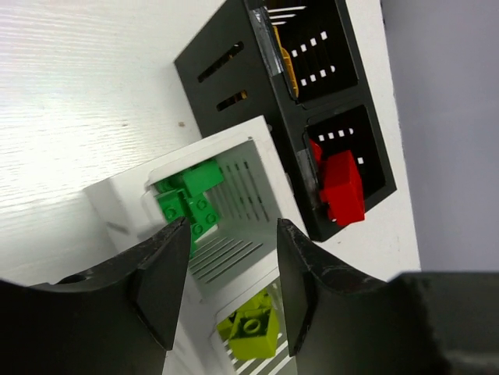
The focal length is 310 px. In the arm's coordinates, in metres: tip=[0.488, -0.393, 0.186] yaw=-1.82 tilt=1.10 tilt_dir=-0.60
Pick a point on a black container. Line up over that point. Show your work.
Black container: pixel (236, 77)
Spot straight below the gripper: (140, 224)
Offset right in the image ≈ 0.041 m
Offset up in the image ≈ 0.111 m
Image right, in the arm's axes = (cos(yaw), sin(yaw)) = (cos(-1.82), sin(-1.82)) = (-0.247, -0.969)
Image up, in the arm's axes = (-sin(yaw), cos(yaw)) = (0.969, -0.247)
Move = offset right * image right + offset up * image up = 0.041 * (-0.247, -0.969) + 0.111 * (0.969, -0.247) = (0.097, -0.067) m
Goal = tip + move = (0.488, -0.393) + (0.097, -0.067) = (0.585, -0.460) m
Length of the move = sqrt(0.097^2 + (-0.067)^2) = 0.118 m
Lined up already (within 0.02 m)? 0.118 >= 0.02, so no
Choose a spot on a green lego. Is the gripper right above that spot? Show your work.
Green lego: pixel (255, 328)
Spot straight below the gripper: (140, 224)
Offset right in the image ≈ 0.062 m
Offset up in the image ≈ -0.079 m
Image right, in the arm's axes = (cos(yaw), sin(yaw)) = (cos(-1.82), sin(-1.82)) = (-0.247, -0.969)
Image up, in the arm's axes = (-sin(yaw), cos(yaw)) = (0.969, -0.247)
Move = offset right * image right + offset up * image up = 0.062 * (-0.247, -0.969) + (-0.079) * (0.969, -0.247) = (-0.092, -0.041) m
Goal = tip + move = (0.488, -0.393) + (-0.092, -0.041) = (0.396, -0.434) m
Length of the move = sqrt((-0.092)^2 + (-0.041)^2) = 0.101 m
Lined up (within 0.02 m)? 0.101 >= 0.02, so no
